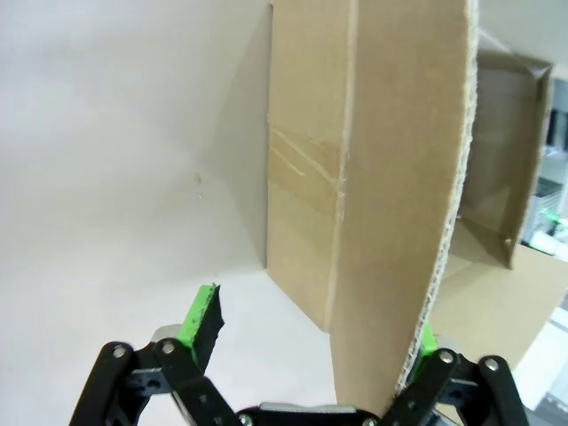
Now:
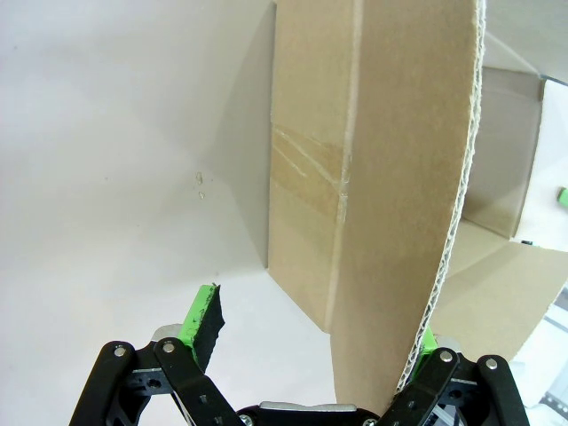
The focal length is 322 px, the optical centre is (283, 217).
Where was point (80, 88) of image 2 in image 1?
[78, 89]
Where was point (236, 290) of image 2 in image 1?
[235, 289]
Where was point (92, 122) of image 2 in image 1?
[90, 123]
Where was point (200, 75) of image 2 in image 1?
[197, 76]
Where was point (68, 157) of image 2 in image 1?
[66, 158]
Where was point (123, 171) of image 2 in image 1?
[121, 172]
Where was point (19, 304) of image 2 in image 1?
[19, 305]
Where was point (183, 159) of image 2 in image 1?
[181, 159]
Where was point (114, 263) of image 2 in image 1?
[112, 263]
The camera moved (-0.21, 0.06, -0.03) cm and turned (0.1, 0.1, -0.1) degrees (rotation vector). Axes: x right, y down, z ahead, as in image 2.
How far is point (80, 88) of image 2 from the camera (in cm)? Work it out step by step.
Same point in image 1: (78, 89)
Lens distortion: too large to triangulate
Depth ≈ 17.9 cm
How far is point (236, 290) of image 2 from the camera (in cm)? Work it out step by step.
Same point in image 1: (235, 289)
Lens distortion: small
With the camera's turn undone = (235, 289) rotated by (-0.1, -0.1, 0.1) degrees = (234, 290)
Disparity in x = 234 - 236 = -2 px, too small to triangulate
Depth ≈ 30.3 cm
